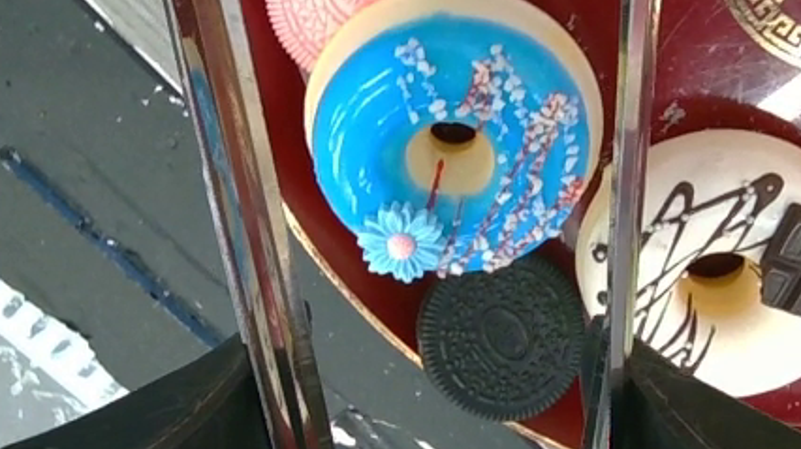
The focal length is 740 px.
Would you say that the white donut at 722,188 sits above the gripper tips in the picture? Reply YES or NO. YES
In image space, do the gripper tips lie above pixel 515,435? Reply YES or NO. YES
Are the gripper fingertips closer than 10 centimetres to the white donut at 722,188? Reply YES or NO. YES
